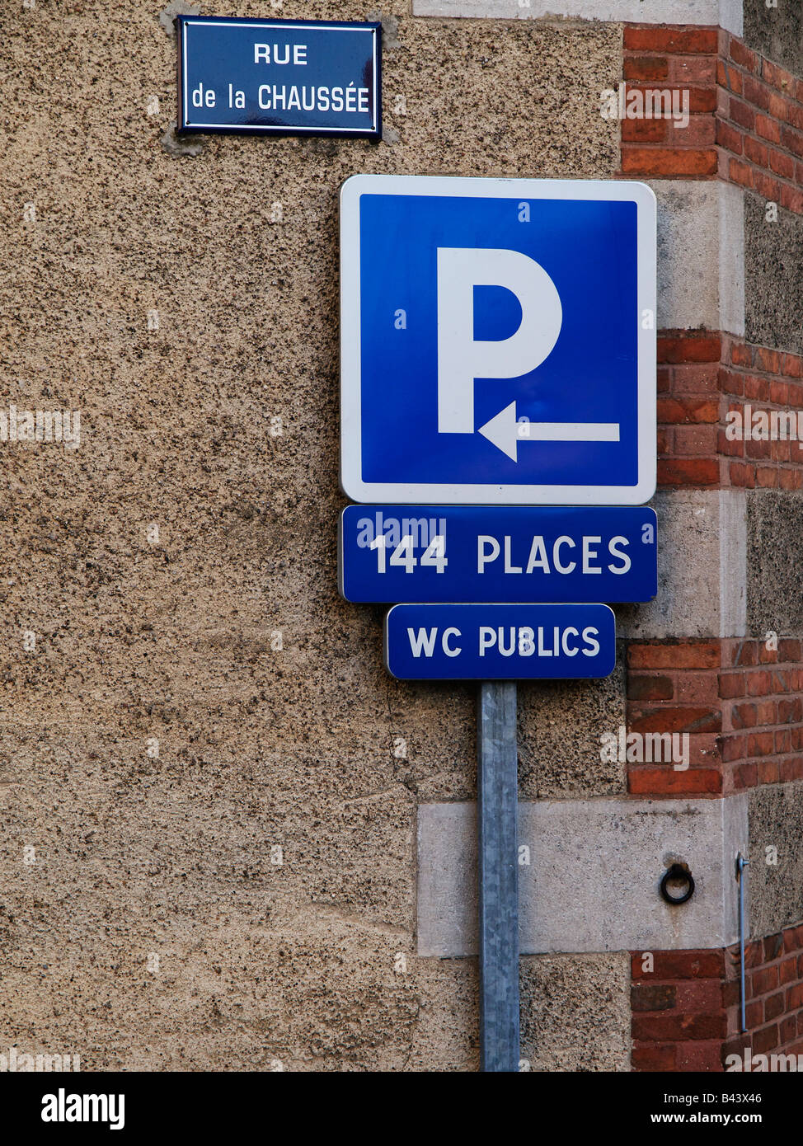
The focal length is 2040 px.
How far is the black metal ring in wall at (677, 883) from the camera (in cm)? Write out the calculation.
Opposite edges: (676, 862), (676, 905)
Real span: about 11.0 cm
Span in pixels = 905 - 862 = 43 px
Depth = focal length * real span / span in pixels = 2040 * 11.0 / 43 = 521.9 cm
